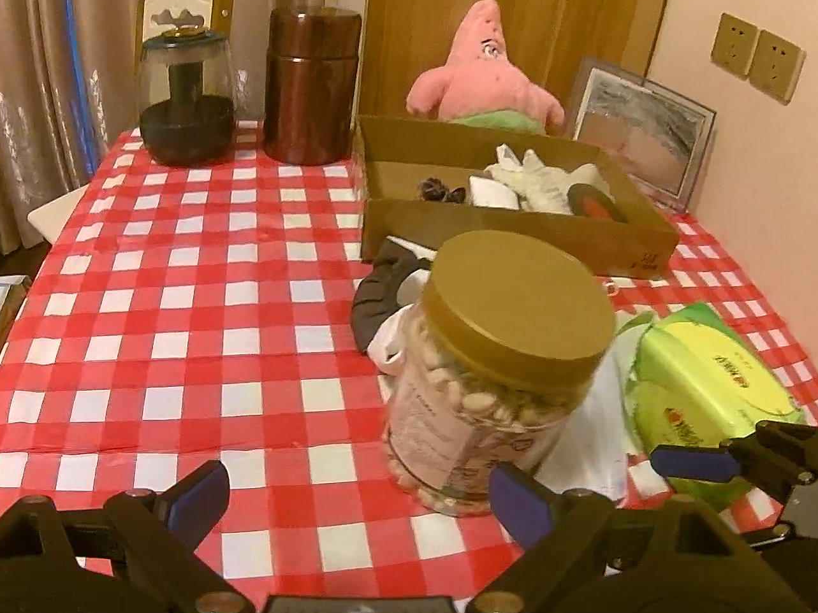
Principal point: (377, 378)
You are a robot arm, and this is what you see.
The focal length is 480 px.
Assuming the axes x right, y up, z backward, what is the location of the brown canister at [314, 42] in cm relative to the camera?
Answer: (-5.1, 34.3, -44.3)
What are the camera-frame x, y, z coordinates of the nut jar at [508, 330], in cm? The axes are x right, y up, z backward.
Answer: (5.9, 0.9, -18.4)
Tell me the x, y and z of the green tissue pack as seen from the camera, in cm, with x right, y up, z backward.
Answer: (21.1, -2.2, -24.3)
